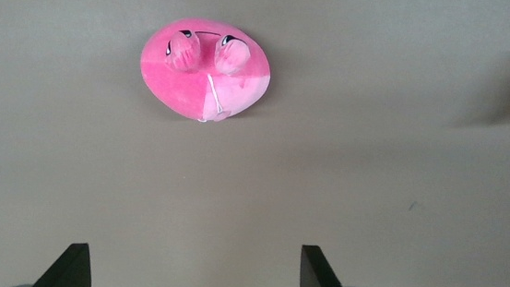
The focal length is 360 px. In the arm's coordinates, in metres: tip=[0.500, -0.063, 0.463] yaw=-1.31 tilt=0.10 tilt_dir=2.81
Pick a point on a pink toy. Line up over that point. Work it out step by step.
Pink toy: pixel (206, 69)
Going straight down, the gripper lands at: (226, 121)
Offset right in the picture ≈ -0.021 m
Offset up in the picture ≈ 0.089 m
Picture right, in the arm's axes = (cos(yaw), sin(yaw)) = (cos(-1.31), sin(-1.31)) = (0.258, -0.966)
Picture up, in the arm's axes = (-sin(yaw), cos(yaw)) = (0.966, 0.258)
Move = offset right × picture right + offset up × picture up = -0.021 × (0.258, -0.966) + 0.089 × (0.966, 0.258) = (0.081, 0.043) m
Target = tip + move = (0.500, -0.063) + (0.081, 0.043) = (0.581, -0.020) m
Distance to move = √(0.081² + 0.043²) = 0.092 m
Already lined up (within 0.02 m)? 0.092 ≥ 0.02, so no
